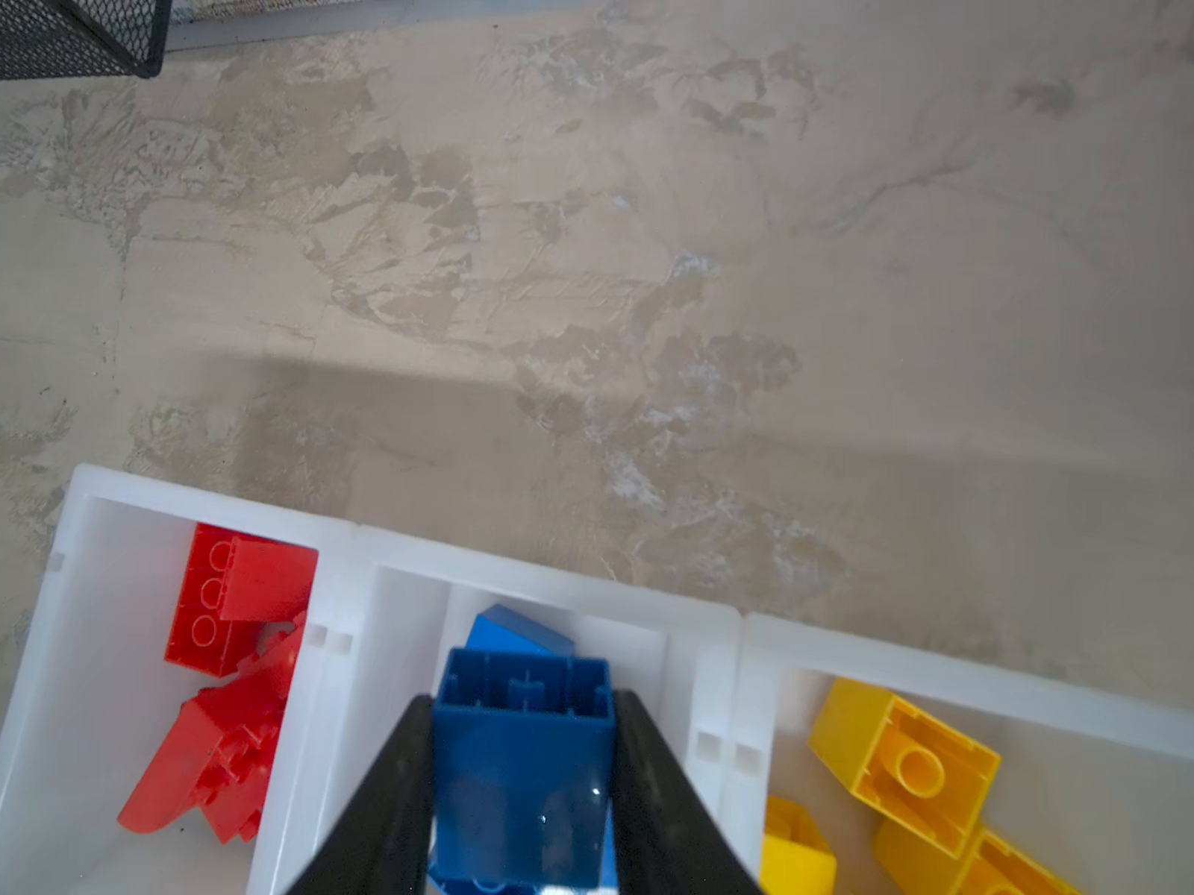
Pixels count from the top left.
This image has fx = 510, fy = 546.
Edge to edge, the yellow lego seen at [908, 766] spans 3.3 centimeters.
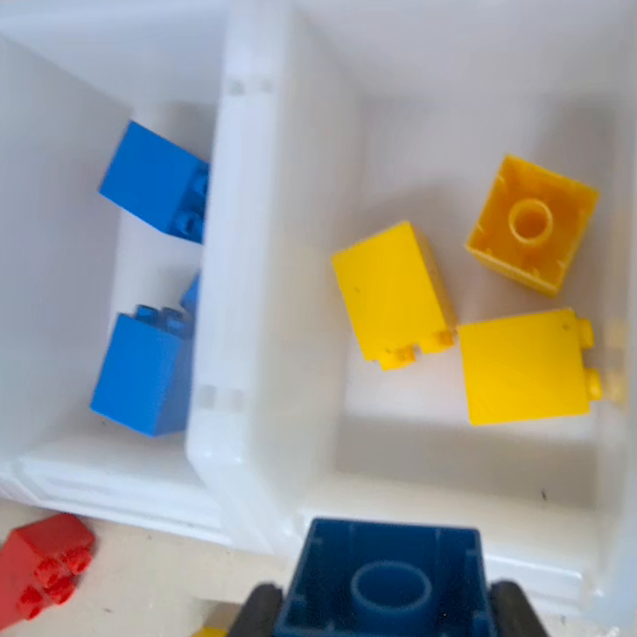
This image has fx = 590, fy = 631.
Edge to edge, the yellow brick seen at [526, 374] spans 3.7 centimeters.
